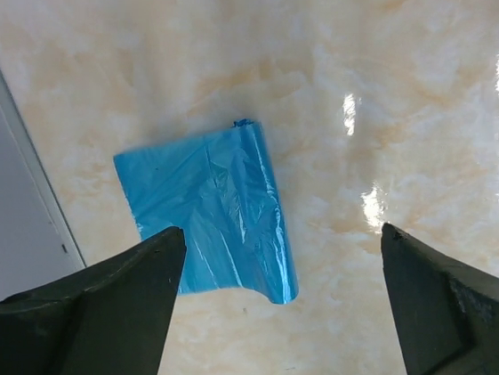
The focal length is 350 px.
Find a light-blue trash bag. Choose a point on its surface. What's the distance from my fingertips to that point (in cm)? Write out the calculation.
Where the fingertips would meet: pixel (280, 235), depth ≈ 14.9 cm
Light-blue trash bag: pixel (207, 184), depth ≈ 22.0 cm
Forward = object depth − fingertip depth = 22.0 − 14.9 = 7.1 cm
Right of the fingertips ≈ -4.6 cm
Down from the fingertips ≈ -2.3 cm
Distance = √(forward² + right² + down²) = √(7.1² + (-4.6)² + (-2.3)²) = 8.8 cm
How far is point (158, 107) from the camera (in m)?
0.219
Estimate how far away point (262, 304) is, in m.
0.253
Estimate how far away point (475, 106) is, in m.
0.198
